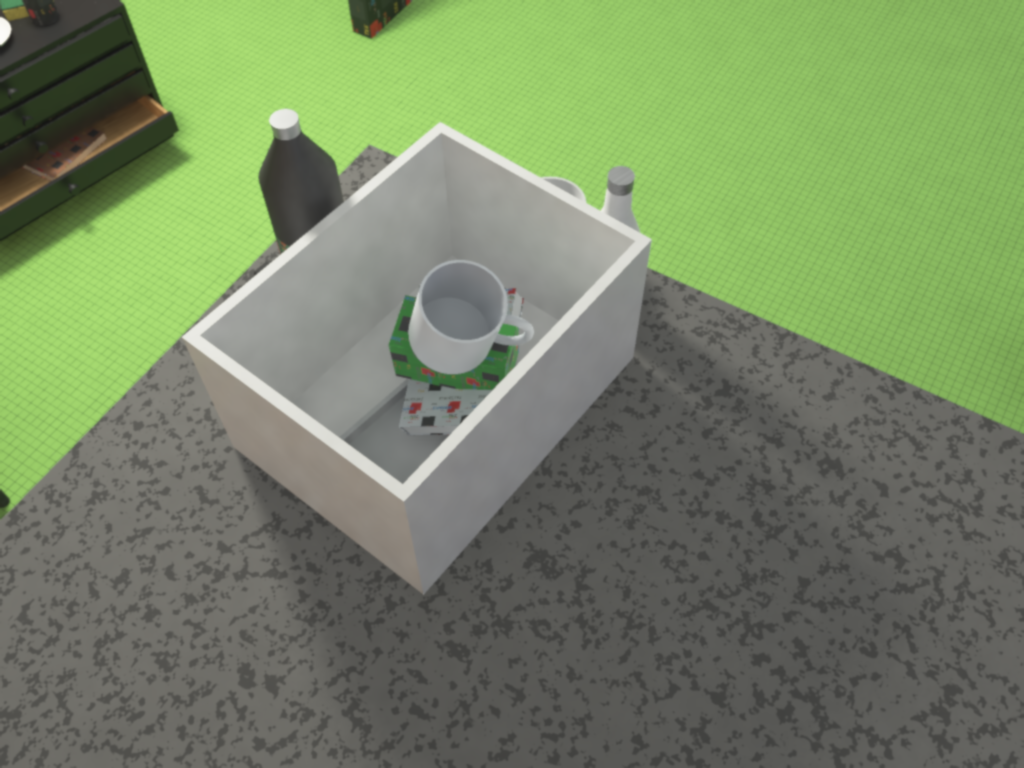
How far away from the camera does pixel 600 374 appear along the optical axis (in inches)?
46.95

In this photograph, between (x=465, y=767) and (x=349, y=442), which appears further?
(x=349, y=442)

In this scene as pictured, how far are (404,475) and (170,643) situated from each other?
0.31 metres

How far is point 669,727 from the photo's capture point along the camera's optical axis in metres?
1.01

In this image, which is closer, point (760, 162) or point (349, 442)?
point (349, 442)

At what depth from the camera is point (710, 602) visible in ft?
3.56

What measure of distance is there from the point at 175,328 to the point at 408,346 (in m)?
1.49

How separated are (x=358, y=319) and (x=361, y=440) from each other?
6.21 inches

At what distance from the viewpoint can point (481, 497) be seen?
42.48 inches

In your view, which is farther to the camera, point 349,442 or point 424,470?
point 349,442

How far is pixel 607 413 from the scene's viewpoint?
122.1cm

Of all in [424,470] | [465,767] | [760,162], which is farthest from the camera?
[760,162]

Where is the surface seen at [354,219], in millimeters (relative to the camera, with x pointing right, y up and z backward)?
(-177, 185, -1130)

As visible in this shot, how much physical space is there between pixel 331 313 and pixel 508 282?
0.25 metres

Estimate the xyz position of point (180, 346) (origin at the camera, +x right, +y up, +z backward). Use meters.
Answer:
(-0.422, 0.048, -1.282)

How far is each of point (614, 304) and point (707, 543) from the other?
0.940 ft

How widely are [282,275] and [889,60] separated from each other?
2.45 m

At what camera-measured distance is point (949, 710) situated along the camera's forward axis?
102.0 centimetres

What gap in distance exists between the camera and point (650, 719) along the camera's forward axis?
101.8 centimetres

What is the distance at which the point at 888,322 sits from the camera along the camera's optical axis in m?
2.41

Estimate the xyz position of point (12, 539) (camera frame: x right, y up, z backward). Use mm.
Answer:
(-563, -175, -1135)

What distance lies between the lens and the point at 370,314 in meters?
1.27

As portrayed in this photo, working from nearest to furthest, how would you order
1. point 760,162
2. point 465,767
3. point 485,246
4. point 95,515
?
point 465,767
point 95,515
point 485,246
point 760,162
